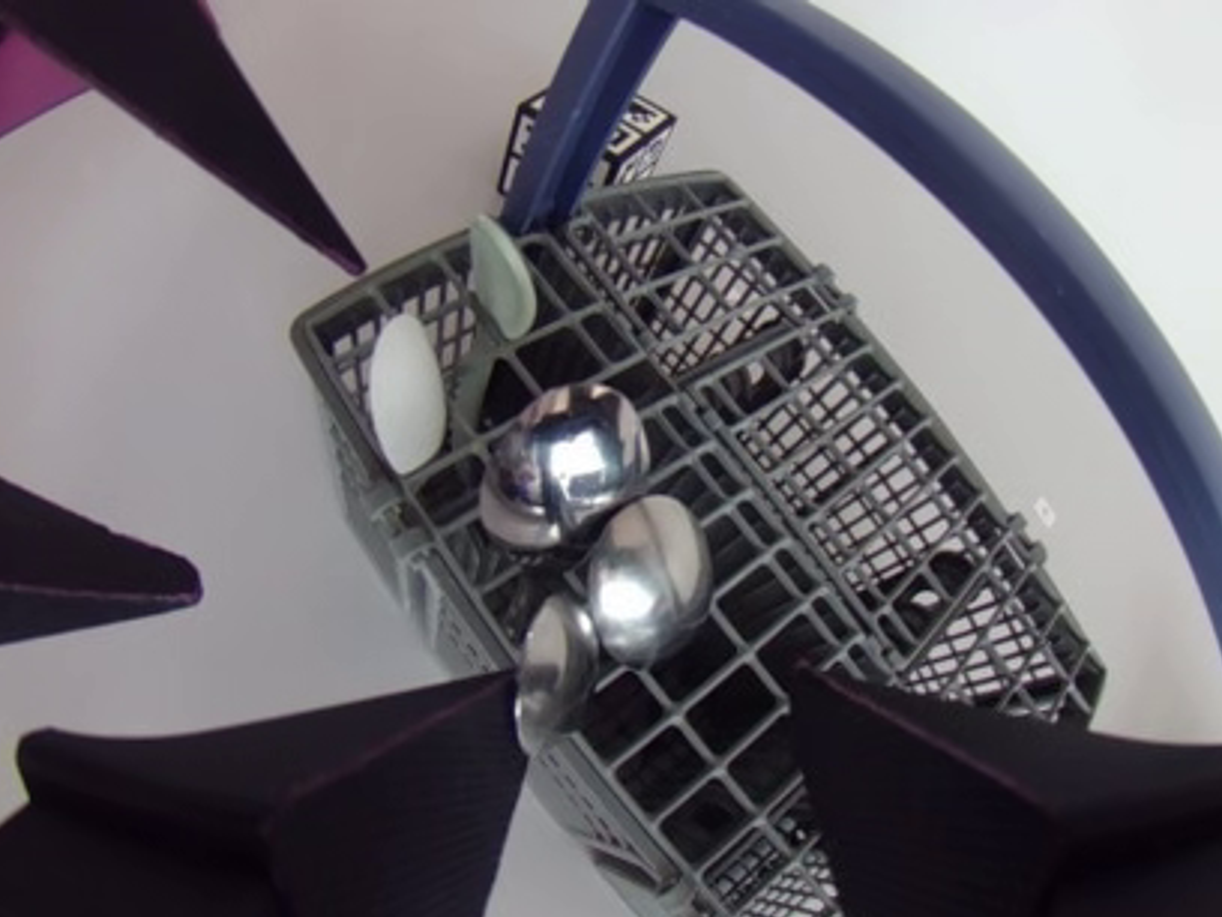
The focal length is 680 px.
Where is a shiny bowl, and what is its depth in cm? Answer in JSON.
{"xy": [651, 567], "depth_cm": 12.0}
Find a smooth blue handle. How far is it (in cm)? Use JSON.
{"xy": [798, 40], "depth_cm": 8.6}
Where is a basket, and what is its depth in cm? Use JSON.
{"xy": [885, 585], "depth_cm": 16.9}
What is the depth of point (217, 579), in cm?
21.2
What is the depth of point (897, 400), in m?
0.201
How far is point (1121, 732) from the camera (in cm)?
35.0
